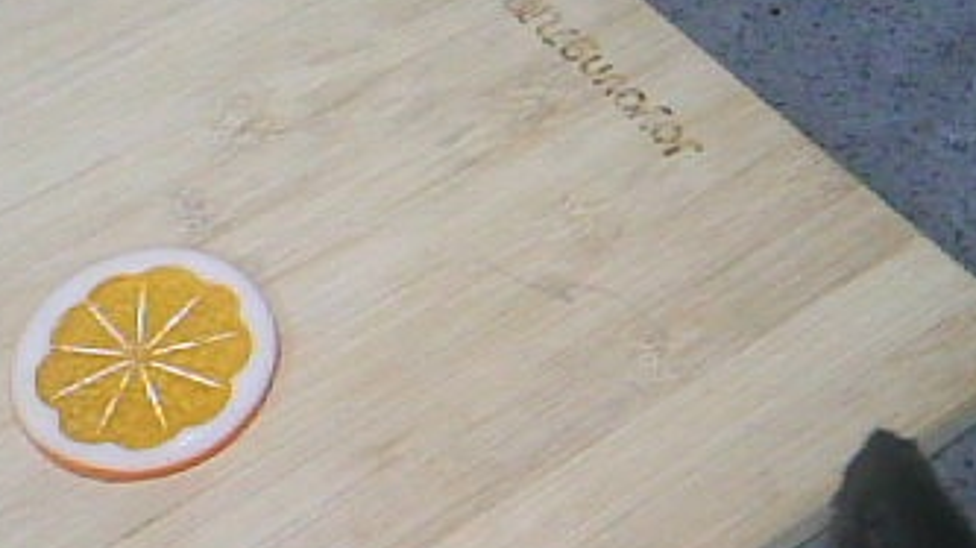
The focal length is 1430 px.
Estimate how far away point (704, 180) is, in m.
0.33
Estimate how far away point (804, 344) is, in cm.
30.2
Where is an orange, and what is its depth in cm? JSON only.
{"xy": [145, 361], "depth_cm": 30.6}
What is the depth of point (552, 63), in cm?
35.7
